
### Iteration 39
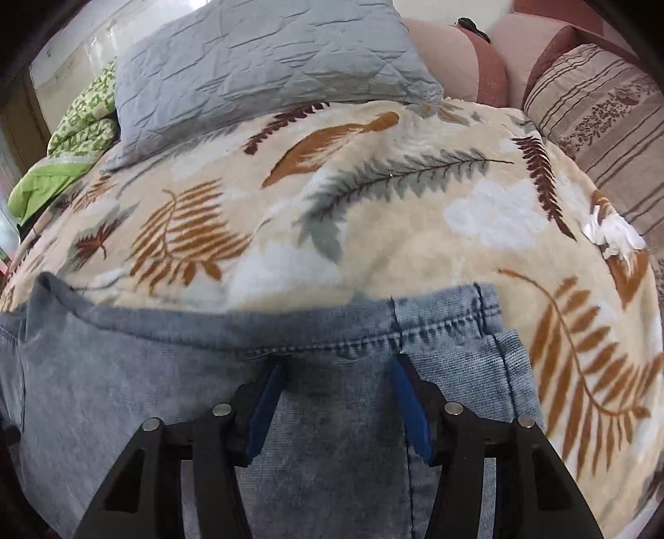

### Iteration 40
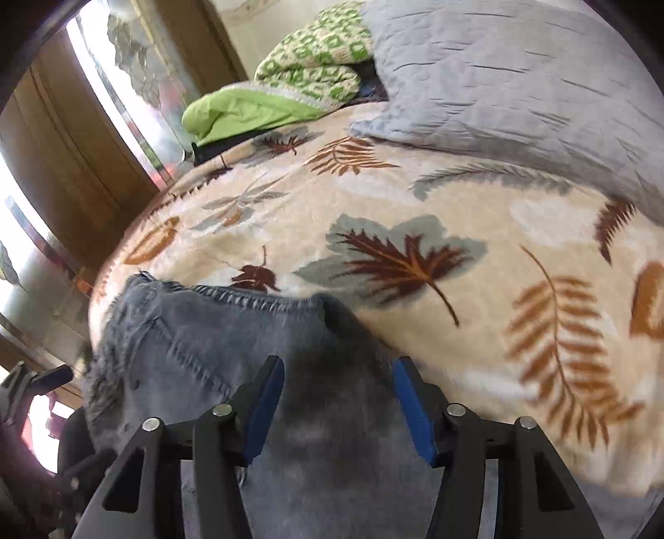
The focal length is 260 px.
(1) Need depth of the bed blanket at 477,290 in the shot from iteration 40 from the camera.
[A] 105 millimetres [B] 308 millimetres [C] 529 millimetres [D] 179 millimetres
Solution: [D]
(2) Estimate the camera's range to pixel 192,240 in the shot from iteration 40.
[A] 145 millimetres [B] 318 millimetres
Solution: [B]
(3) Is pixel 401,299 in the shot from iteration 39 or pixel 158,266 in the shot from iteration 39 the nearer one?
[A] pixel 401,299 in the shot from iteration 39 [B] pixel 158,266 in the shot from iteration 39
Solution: [A]
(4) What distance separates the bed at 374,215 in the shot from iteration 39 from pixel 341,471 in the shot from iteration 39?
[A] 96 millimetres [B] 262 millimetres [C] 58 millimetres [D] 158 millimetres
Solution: [D]
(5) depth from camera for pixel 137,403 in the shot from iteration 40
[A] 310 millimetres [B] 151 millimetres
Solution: [B]
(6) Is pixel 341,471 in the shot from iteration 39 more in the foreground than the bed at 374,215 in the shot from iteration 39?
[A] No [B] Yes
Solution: [B]
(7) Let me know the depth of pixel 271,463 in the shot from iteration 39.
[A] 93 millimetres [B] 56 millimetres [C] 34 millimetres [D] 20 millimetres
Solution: [A]
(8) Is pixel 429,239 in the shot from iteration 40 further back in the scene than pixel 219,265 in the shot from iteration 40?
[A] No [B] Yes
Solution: [A]
